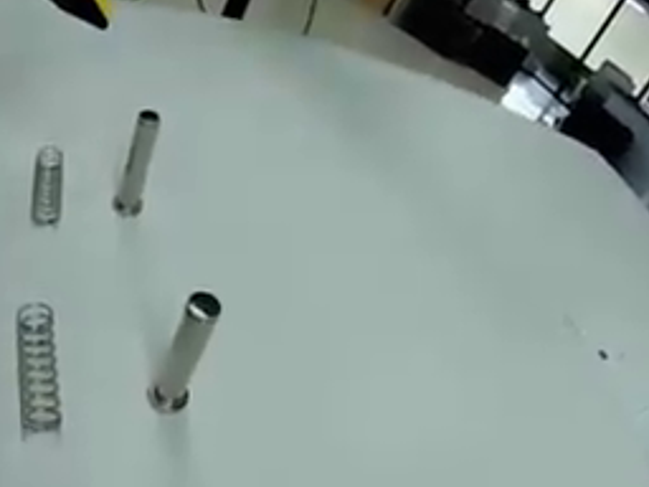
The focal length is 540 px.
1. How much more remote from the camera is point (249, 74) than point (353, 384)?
It's 9.3 inches deeper.
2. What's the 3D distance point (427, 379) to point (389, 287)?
Roughly 2.6 inches in a straight line.
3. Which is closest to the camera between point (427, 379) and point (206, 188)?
Point (427, 379) is closer.
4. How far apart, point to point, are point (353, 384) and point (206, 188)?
Straight line: 5.8 inches.
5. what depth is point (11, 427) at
Roughly 6.3 inches.
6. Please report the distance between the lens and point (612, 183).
I'd say 35.8 inches.
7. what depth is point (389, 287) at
12.7 inches from the camera.
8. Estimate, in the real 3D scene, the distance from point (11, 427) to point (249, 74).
The distance is about 15.6 inches.
